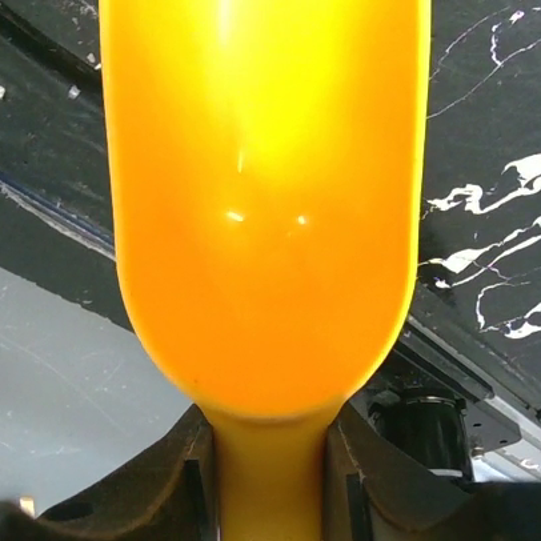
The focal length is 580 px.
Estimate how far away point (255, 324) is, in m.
0.120
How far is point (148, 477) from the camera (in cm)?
8.7
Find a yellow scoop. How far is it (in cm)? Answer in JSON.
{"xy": [265, 89], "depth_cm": 11.6}
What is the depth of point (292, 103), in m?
0.117
